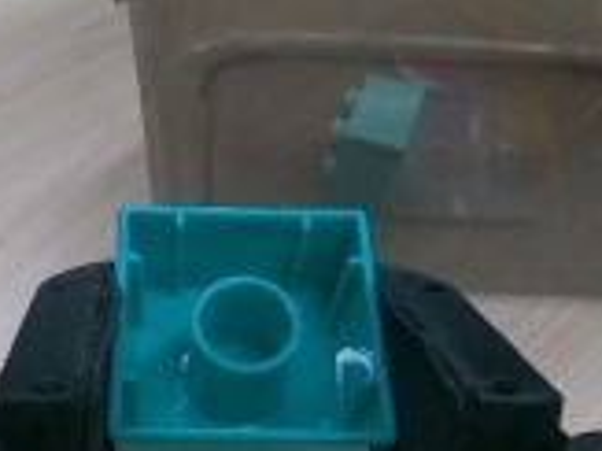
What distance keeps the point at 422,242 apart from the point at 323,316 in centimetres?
12.9

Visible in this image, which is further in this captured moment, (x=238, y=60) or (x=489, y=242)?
(x=489, y=242)

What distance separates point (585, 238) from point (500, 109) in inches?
2.58

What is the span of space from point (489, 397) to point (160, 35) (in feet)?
0.413

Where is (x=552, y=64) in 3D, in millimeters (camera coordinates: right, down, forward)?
(52, -33, 183)

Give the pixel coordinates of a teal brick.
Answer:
(245,349)

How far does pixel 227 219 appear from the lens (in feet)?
0.348

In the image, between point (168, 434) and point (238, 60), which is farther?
point (238, 60)

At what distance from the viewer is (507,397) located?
0.247 ft

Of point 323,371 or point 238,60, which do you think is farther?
point 238,60

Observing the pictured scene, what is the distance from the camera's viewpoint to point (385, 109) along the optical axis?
0.192 meters

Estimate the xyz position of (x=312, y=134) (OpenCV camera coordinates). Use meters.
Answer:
(0.002, -0.021, 0.198)

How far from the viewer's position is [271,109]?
7.52 inches

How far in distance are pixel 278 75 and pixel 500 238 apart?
9.1 centimetres

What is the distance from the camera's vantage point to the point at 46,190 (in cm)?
27.0

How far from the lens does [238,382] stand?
90mm

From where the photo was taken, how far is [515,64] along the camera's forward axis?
0.597ft

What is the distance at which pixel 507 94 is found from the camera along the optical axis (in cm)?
19.0
